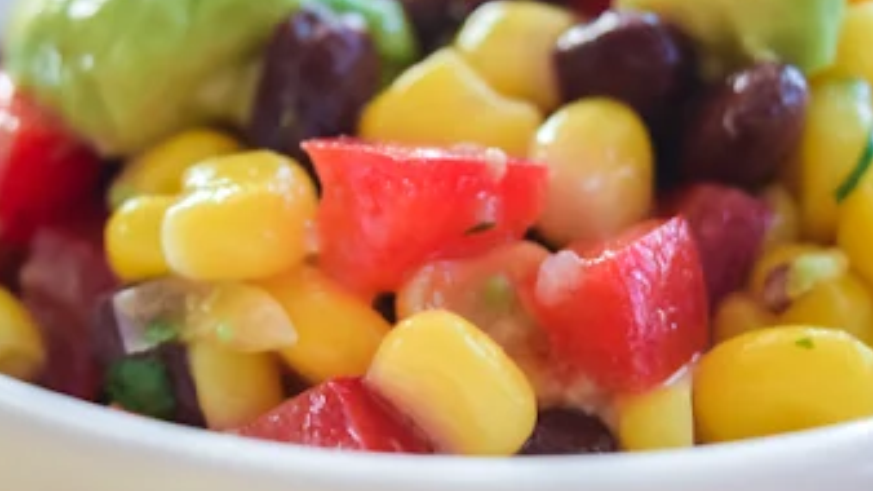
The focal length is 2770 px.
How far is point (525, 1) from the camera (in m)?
0.180
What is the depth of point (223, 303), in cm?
16.4
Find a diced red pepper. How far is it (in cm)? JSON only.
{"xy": [417, 208], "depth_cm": 16.2}
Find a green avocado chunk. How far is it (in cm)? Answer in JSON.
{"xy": [158, 19], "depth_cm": 17.3}
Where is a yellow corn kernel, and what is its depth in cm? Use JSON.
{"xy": [783, 383], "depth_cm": 15.8}
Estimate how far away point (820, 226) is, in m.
0.173
